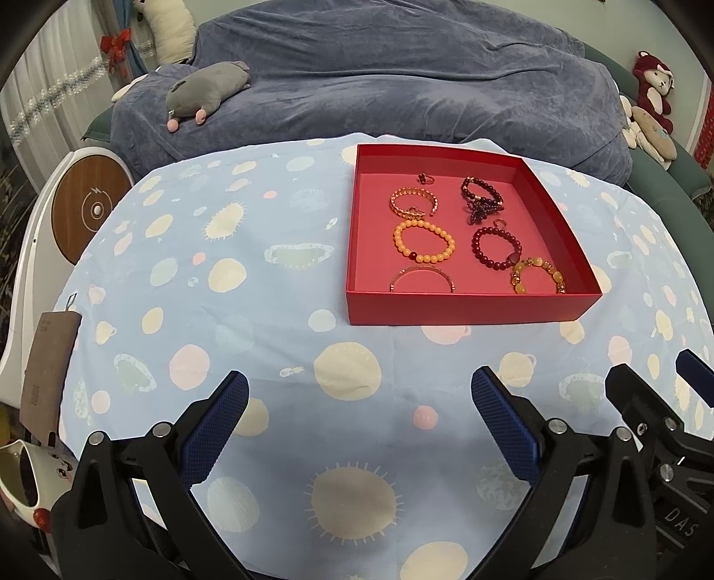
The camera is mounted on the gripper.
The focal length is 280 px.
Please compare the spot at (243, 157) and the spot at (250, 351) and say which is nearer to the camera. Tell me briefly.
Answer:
The spot at (250, 351) is in front.
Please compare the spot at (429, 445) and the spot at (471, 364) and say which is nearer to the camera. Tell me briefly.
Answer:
The spot at (429, 445) is in front.
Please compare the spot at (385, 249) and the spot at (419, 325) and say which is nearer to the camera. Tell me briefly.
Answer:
The spot at (419, 325) is in front.
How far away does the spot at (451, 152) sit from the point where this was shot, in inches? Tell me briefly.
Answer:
About 12.9 inches.
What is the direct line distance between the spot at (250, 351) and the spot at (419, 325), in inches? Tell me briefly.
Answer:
Best guess: 5.9 inches.
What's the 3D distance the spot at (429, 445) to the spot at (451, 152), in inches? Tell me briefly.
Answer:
Looks like 13.7 inches.
